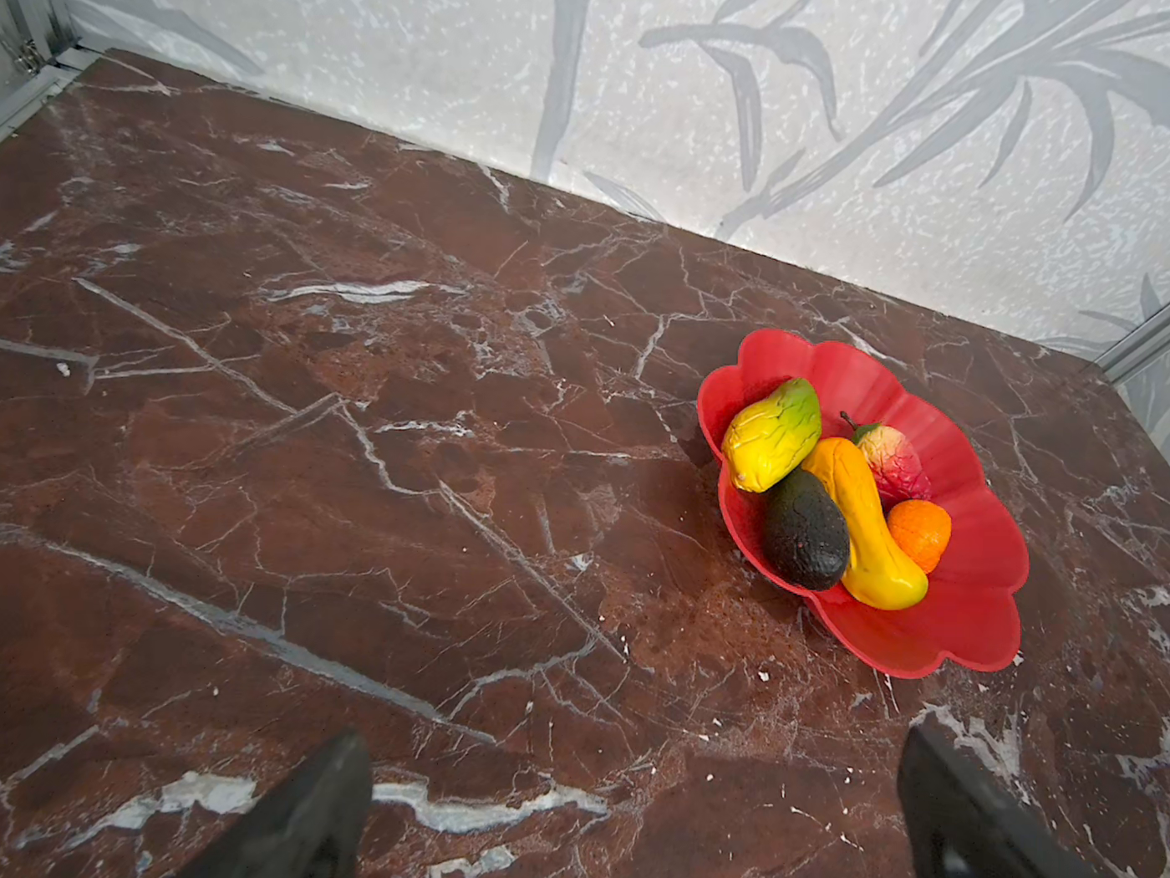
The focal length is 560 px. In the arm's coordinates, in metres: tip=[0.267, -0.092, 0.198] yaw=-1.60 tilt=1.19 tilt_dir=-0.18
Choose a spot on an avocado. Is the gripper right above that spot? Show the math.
Avocado: pixel (806, 528)
Spot straight below the gripper: (459, 872)
Gap right in the picture ≈ 0.166 m
Gap up in the picture ≈ 0.156 m
Picture right, in the arm's axes = (cos(yaw), sin(yaw)) = (cos(-1.60), sin(-1.60)) = (-0.029, -1.000)
Picture up, in the arm's axes = (-sin(yaw), cos(yaw)) = (1.000, -0.029)
Move = gap right · picture right + gap up · picture up = 0.166 · (-0.029, -1.000) + 0.156 · (1.000, -0.029) = (0.151, -0.171) m
Goal = tip + move = (0.267, -0.092) + (0.151, -0.171) = (0.418, -0.263) m
Length of the move = √(0.151² + (-0.171)²) = 0.228 m
Lined up (within 0.02 m)? 0.228 ≥ 0.02, so no
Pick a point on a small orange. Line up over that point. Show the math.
Small orange: pixel (917, 521)
Spot straight below the gripper: (459, 872)
Gap right in the picture ≈ 0.268 m
Gap up in the picture ≈ 0.186 m
Picture right, in the arm's axes = (cos(yaw), sin(yaw)) = (cos(-1.60), sin(-1.60)) = (-0.029, -1.000)
Picture up, in the arm's axes = (-sin(yaw), cos(yaw)) = (1.000, -0.029)
Move = gap right · picture right + gap up · picture up = 0.268 · (-0.029, -1.000) + 0.186 · (1.000, -0.029) = (0.178, -0.273) m
Goal = tip + move = (0.267, -0.092) + (0.178, -0.273) = (0.445, -0.365) m
Length of the move = √(0.178² + (-0.273)²) = 0.326 m
Already lined up (within 0.02 m)? 0.326 ≥ 0.02, so no
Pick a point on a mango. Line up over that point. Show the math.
Mango: pixel (772, 434)
Spot straight below the gripper: (459, 872)
Gap right in the picture ≈ 0.150 m
Gap up in the picture ≈ 0.215 m
Picture right, in the arm's axes = (cos(yaw), sin(yaw)) = (cos(-1.60), sin(-1.60)) = (-0.029, -1.000)
Picture up, in the arm's axes = (-sin(yaw), cos(yaw)) = (1.000, -0.029)
Move = gap right · picture right + gap up · picture up = 0.150 · (-0.029, -1.000) + 0.215 · (1.000, -0.029) = (0.211, -0.156) m
Goal = tip + move = (0.267, -0.092) + (0.211, -0.156) = (0.478, -0.248) m
Length of the move = √(0.211² + (-0.156)²) = 0.262 m
Already lined up (within 0.02 m)? 0.262 ≥ 0.02, so no
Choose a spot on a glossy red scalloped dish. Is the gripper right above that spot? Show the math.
Glossy red scalloped dish: pixel (962, 625)
Spot straight below the gripper: (459, 872)
Gap right in the picture ≈ 0.287 m
Gap up in the picture ≈ 0.122 m
Picture right, in the arm's axes = (cos(yaw), sin(yaw)) = (cos(-1.60), sin(-1.60)) = (-0.029, -1.000)
Picture up, in the arm's axes = (-sin(yaw), cos(yaw)) = (1.000, -0.029)
Move = gap right · picture right + gap up · picture up = 0.287 · (-0.029, -1.000) + 0.122 · (1.000, -0.029) = (0.114, -0.291) m
Goal = tip + move = (0.267, -0.092) + (0.114, -0.291) = (0.381, -0.383) m
Length of the move = √(0.114² + (-0.291)²) = 0.313 m
Lined up (within 0.02 m)? 0.313 ≥ 0.02, so no
